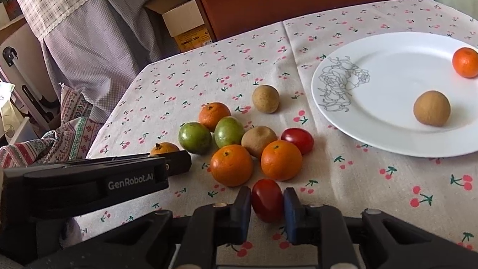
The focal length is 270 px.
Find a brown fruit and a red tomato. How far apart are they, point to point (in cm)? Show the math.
Brown fruit: pixel (432, 108), depth ~ 16.6 cm
Red tomato: pixel (267, 200), depth ~ 13.5 cm
Difference across the image ~ 13.2 cm
Depth difference = 16.6 - 13.5 = 3.1 cm
Total distance = sqrt(difference across the image**2 + depth difference**2) = sqrt(13.2**2 + 3.1**2) = 13.6 cm
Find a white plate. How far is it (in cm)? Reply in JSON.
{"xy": [387, 77], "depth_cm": 24.2}
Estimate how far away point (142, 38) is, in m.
0.574
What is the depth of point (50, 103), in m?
0.626
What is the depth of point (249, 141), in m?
0.207
